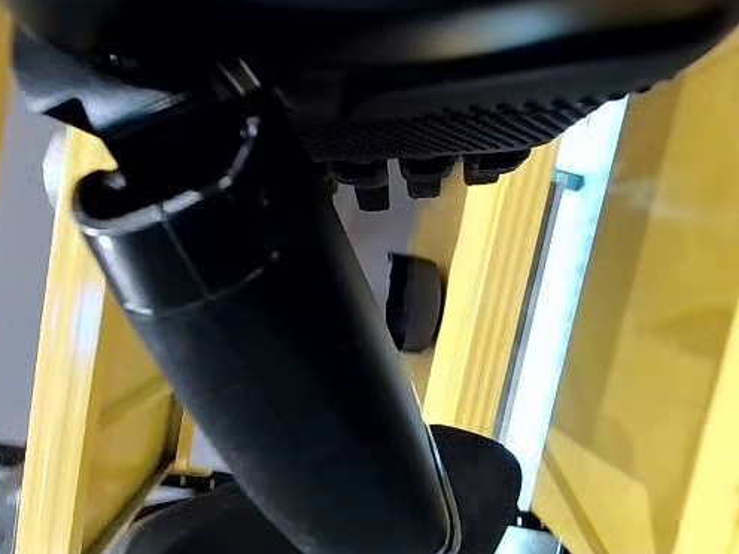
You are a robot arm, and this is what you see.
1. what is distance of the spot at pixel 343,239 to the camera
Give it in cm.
7
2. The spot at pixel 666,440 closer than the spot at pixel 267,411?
no
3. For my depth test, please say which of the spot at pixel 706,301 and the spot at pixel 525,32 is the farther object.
spot at pixel 706,301
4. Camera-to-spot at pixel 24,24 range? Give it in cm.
5
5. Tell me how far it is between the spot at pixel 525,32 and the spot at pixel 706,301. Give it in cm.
75
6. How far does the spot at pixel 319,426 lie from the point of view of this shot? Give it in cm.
7
